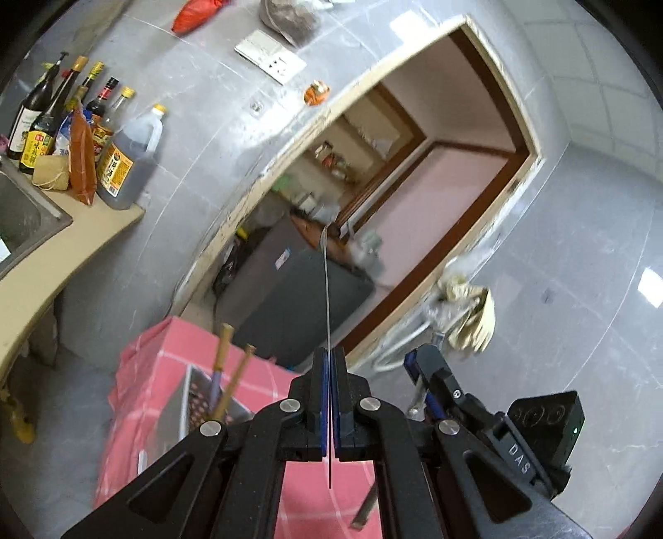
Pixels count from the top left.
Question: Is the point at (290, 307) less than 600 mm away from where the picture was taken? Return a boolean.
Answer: False

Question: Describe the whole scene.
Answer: The camera looks at a tilted kitchen corner with shiny grey tiles, where several bottles stand on a beige counter beside a sink. A pink checked cloth lies under a grey container holding wooden-handled utensils, and pale gloves hang on the wall near an opening that shows a wooden frame and shelves. A black gripper reaches up from the bottom of the view.

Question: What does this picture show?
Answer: A tilted view of a grey-tiled kitchen, with a black gripper in front of a pink checked cloth, bottles by a sink and an opening in the wall.

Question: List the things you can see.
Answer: Bottles, a sink edge, a counter, a pink checked cloth, a grey container with wooden-handled utensils, a wall switch plate, pale gloves, a wood-framed opening and a black gripper.

